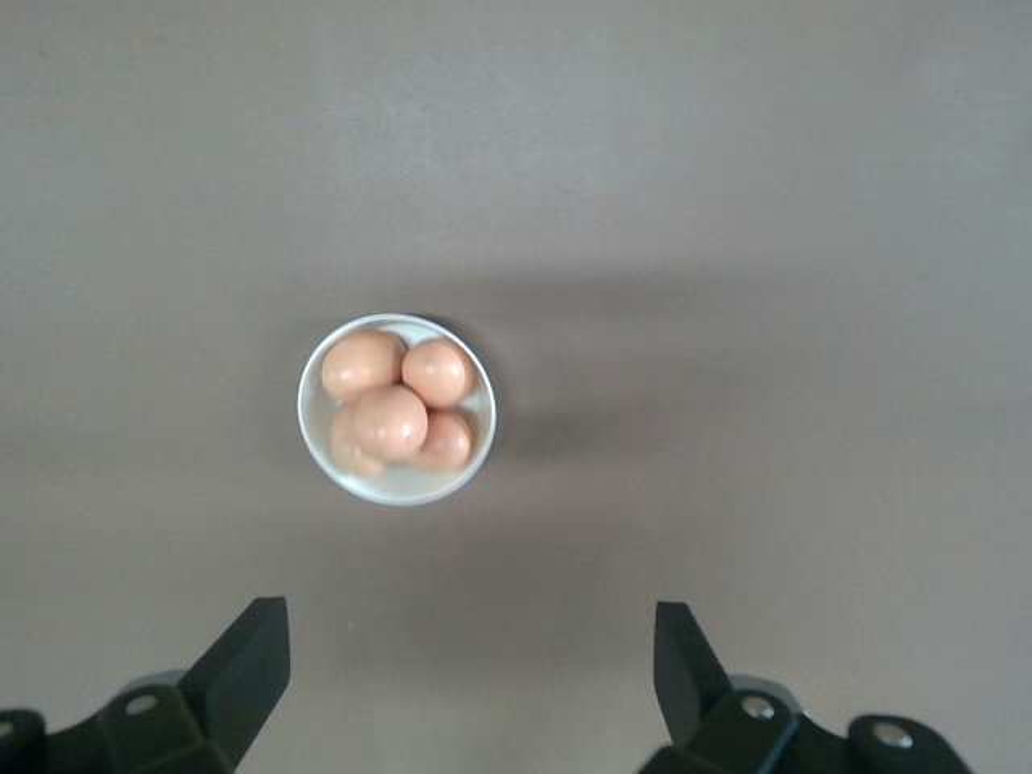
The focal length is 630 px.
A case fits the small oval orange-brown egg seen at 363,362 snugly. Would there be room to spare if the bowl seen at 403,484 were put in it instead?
no
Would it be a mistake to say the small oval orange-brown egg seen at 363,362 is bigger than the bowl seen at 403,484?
yes
